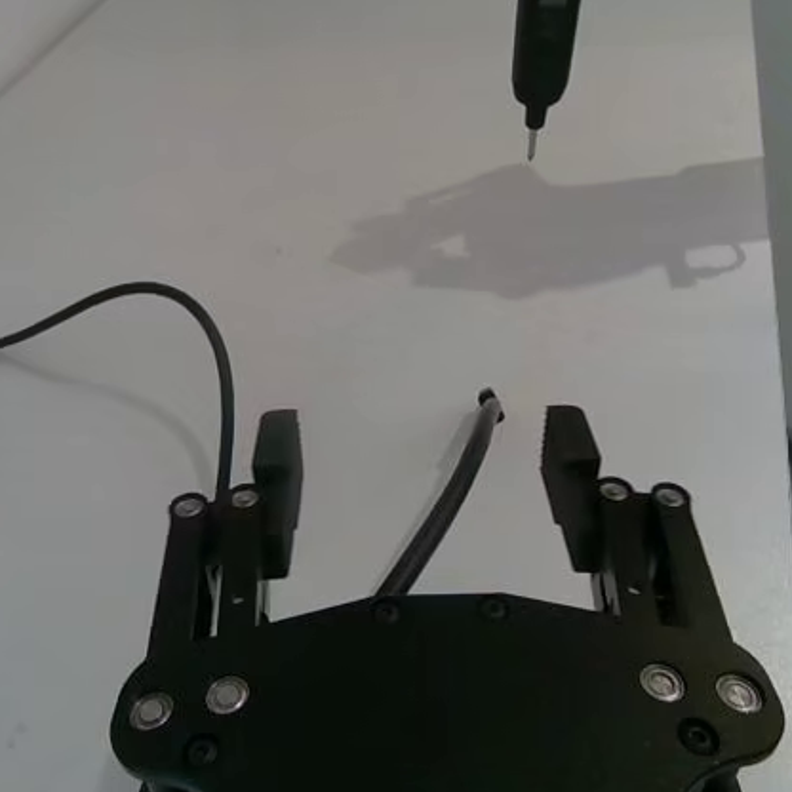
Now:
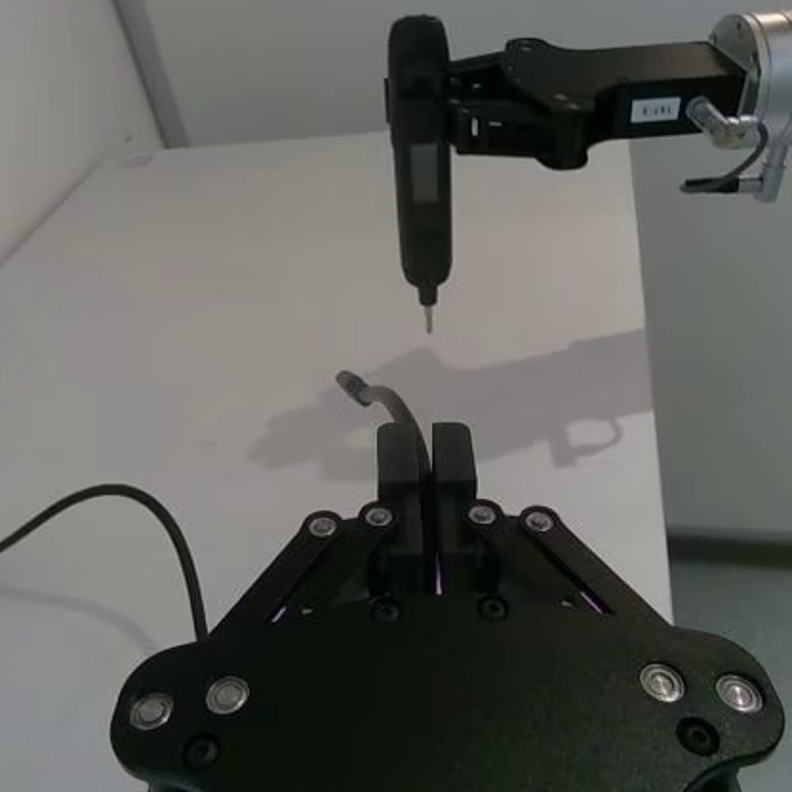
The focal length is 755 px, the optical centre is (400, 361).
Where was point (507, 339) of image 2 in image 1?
[607, 158]
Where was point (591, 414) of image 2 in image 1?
[707, 241]
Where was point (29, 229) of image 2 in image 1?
[66, 16]
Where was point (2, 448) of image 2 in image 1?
[41, 233]
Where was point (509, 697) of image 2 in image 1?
on the gripper
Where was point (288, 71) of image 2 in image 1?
out of view
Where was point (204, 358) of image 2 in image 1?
[264, 157]
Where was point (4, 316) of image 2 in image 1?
[40, 102]
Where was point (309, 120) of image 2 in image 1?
out of view
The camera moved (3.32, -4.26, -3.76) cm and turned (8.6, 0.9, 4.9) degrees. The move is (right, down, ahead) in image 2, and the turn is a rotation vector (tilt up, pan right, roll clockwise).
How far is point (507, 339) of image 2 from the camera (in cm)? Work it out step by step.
Match in image 1: (607, 158)
Lens distortion: small
With the camera's turn undone = (607, 158) rotated by (-8.6, -0.9, -4.9) degrees = (576, 260)
Parallax in y = 260 - 339 = -79 px
Pixels from centre = 260 - 361 = -101 px
Depth = (focal length · move down - pixels from centre · move ahead) / parallax = (755 · (-4.26) - (-101) · (-3.76)) / (-79) = (-3216.3 - 379.76) / (-79) = -3596.06 / (-79) = 45.5 cm
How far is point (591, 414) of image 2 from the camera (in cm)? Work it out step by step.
Match in image 1: (707, 241)
Lens distortion: small
With the camera's turn undone = (707, 241) rotated by (-8.6, -0.9, -4.9) degrees = (683, 331)
Parallax in x = 683 - 591 = 92 px
Pixels from centre = 683 - 400 = 283 px
Depth = (focal length · move right - pixels from centre · move ahead) / parallax = (755 · 3.32 - 283 · (-3.76)) / 92 = (2506.6 - (-1064.08)) / 92 = 3570.68 / 92 = 38.8 cm
